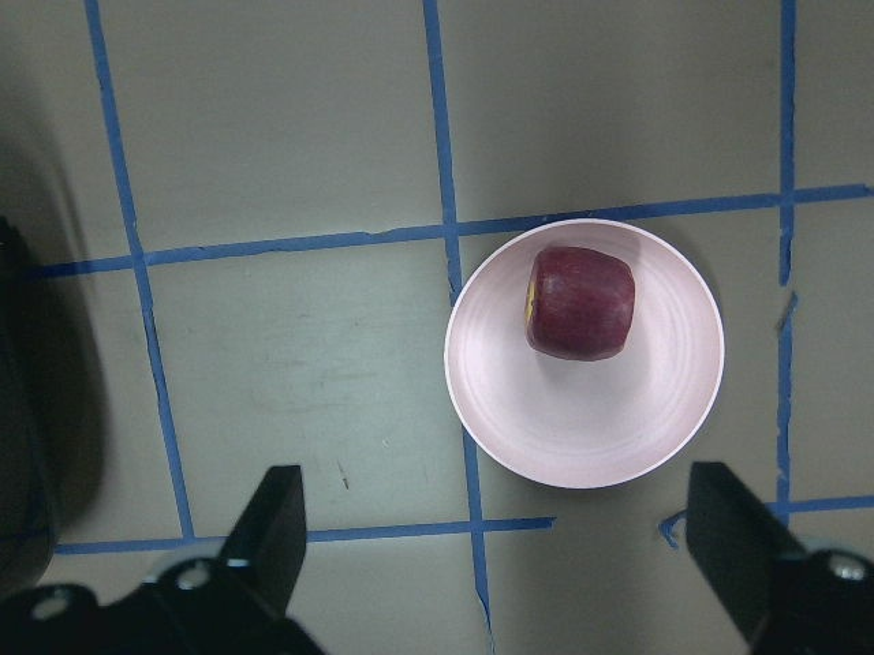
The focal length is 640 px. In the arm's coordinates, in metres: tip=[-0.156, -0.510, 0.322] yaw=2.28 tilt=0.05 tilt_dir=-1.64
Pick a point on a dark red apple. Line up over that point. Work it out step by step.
Dark red apple: pixel (581, 287)
Spot straight below the gripper: (489, 305)
Offset right in the picture ≈ 0.057 m
Offset up in the picture ≈ 0.019 m
Picture right, in the arm's axes = (cos(yaw), sin(yaw)) = (cos(2.28), sin(2.28)) = (-0.651, 0.759)
Picture up, in the arm's axes = (-sin(yaw), cos(yaw)) = (-0.759, -0.651)
Move = offset right × picture right + offset up × picture up = 0.057 × (-0.651, 0.759) + 0.019 × (-0.759, -0.651) = (-0.052, 0.031) m
Goal = tip + move = (-0.156, -0.510) + (-0.052, 0.031) = (-0.208, -0.479) m
Length of the move = √((-0.052)² + 0.031²) = 0.061 m
Already lined up (within 0.02 m)? 0.061 ≥ 0.02, so no
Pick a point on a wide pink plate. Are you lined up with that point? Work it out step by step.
Wide pink plate: pixel (566, 423)
Spot straight below the gripper: (489, 305)
Offset right in the picture ≈ 0.058 m
Offset up in the picture ≈ -0.093 m
Picture right, in the arm's axes = (cos(yaw), sin(yaw)) = (cos(2.28), sin(2.28)) = (-0.651, 0.759)
Picture up, in the arm's axes = (-sin(yaw), cos(yaw)) = (-0.759, -0.651)
Move = offset right × picture right + offset up × picture up = 0.058 × (-0.651, 0.759) + (-0.093) × (-0.759, -0.651) = (0.033, 0.105) m
Goal = tip + move = (-0.156, -0.510) + (0.033, 0.105) = (-0.123, -0.405) m
Length of the move = √(0.033² + 0.105²) = 0.110 m
Lined up (within 0.02 m)? 0.110 ≥ 0.02, so no
